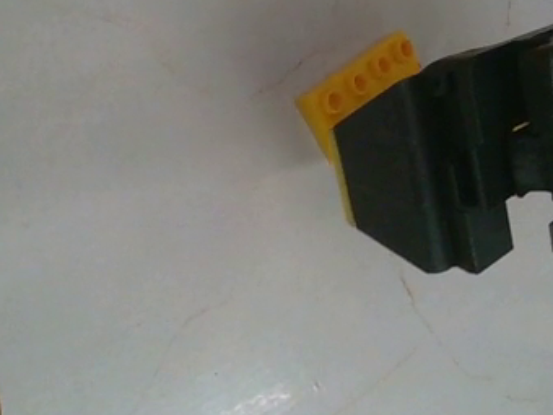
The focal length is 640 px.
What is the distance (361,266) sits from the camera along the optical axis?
27.1 cm

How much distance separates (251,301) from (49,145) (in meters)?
0.09

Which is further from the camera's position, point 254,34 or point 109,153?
point 254,34

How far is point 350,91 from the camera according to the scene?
0.846ft

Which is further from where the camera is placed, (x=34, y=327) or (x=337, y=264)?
(x=337, y=264)

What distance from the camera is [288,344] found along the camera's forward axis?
250mm

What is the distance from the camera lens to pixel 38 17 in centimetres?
20.5

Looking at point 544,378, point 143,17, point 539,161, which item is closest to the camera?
point 539,161

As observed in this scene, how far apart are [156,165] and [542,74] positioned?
129mm

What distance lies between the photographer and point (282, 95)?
0.25 m

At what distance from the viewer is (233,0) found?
24.3 centimetres

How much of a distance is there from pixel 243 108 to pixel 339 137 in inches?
2.02

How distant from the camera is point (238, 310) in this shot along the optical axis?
23.9 centimetres

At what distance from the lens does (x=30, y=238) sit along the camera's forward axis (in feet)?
0.66

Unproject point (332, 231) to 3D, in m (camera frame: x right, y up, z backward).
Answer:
(0.023, -0.010, -0.264)

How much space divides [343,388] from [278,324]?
1.61 inches

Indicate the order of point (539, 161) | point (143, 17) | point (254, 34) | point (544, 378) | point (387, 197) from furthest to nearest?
1. point (544, 378)
2. point (254, 34)
3. point (143, 17)
4. point (387, 197)
5. point (539, 161)

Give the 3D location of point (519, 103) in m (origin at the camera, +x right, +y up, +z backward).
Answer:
(0.069, 0.030, -0.177)

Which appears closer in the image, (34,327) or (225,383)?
(34,327)

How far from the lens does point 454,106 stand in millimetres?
172

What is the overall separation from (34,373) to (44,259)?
34mm

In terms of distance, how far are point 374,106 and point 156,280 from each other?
0.314 feet

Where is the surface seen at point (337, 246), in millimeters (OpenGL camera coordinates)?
(25, -16, -265)
